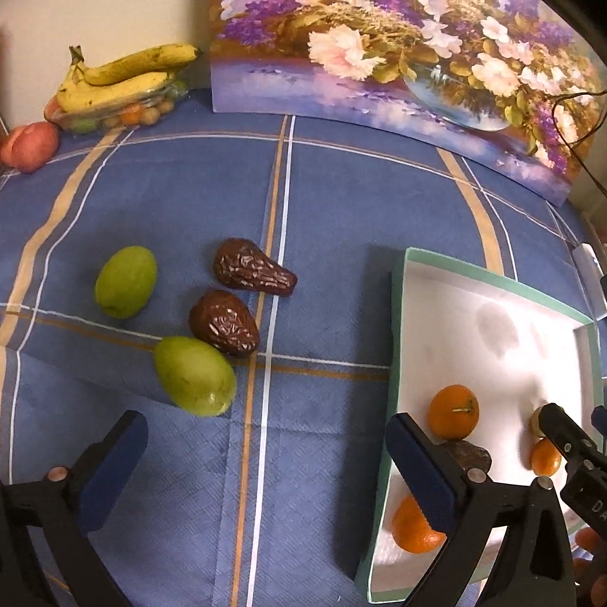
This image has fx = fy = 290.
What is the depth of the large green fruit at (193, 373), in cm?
15.4
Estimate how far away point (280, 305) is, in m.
0.189
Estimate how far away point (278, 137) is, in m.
0.253
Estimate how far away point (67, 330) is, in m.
0.180
